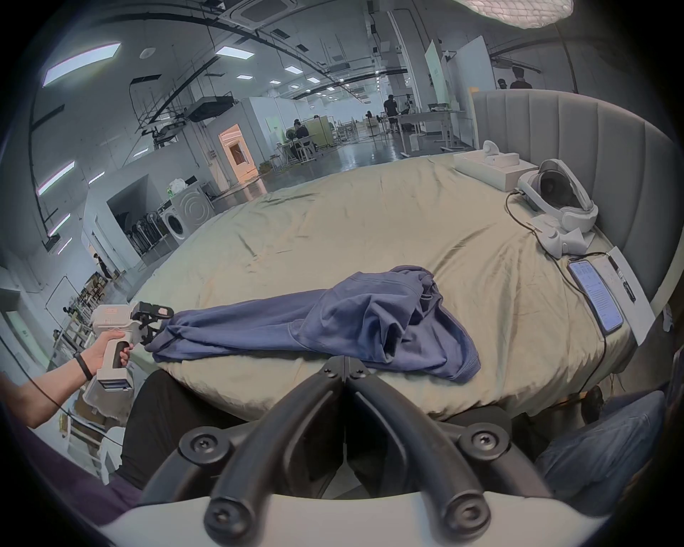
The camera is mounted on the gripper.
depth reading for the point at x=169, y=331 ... 346mm
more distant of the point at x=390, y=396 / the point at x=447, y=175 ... the point at x=447, y=175
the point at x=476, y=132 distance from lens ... 790mm
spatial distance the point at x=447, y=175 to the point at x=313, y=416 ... 837mm
